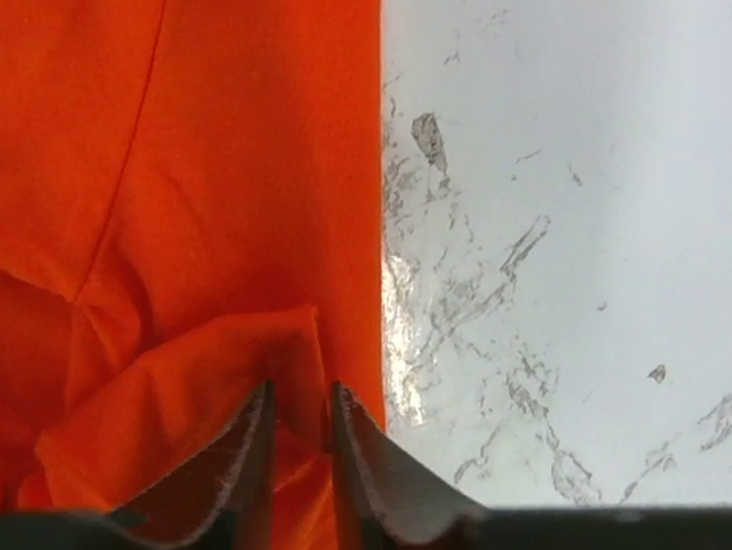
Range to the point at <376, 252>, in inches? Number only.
6.3
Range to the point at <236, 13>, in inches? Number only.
5.7
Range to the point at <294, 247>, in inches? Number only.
6.0
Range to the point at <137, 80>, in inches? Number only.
5.6
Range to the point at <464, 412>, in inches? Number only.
7.0
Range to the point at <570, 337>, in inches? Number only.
7.1
